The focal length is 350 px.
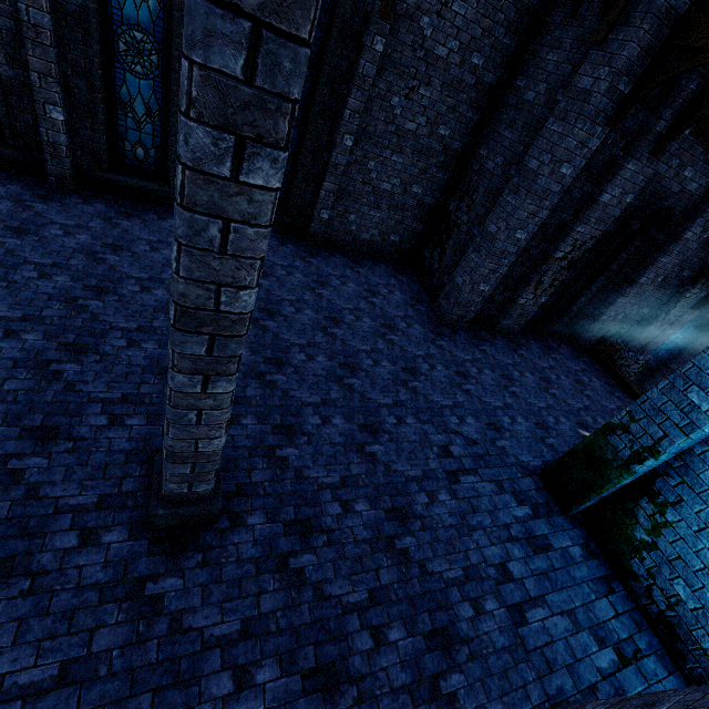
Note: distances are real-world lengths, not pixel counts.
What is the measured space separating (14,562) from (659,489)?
8192mm

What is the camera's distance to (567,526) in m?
6.28

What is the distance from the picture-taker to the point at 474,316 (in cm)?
1038

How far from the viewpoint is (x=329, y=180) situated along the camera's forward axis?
9445mm

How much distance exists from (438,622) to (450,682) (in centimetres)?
56

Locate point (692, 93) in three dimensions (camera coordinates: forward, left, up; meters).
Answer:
(6.92, -6.60, 5.09)

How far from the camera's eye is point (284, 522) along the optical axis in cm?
458

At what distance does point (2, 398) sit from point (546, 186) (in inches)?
392

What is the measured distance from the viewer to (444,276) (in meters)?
10.4

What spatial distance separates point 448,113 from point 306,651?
1114 centimetres

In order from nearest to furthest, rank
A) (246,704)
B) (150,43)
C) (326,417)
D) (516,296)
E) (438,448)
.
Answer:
(246,704)
(326,417)
(438,448)
(150,43)
(516,296)

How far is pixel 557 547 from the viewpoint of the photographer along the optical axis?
19.4 ft

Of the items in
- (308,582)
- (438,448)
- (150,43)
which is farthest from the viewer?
(150,43)

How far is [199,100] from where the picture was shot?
1511 millimetres

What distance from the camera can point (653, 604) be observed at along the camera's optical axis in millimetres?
5391

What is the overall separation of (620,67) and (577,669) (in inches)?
372

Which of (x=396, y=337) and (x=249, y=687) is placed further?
(x=396, y=337)

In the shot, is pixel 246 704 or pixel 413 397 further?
pixel 413 397

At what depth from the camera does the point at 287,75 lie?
1.53 m

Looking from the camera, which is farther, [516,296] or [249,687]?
[516,296]

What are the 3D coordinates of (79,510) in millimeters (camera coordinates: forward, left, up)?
(3893, 3023, -1709)

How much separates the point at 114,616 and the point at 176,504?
1059 mm

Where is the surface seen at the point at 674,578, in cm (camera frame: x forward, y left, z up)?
(519, -468, -329)
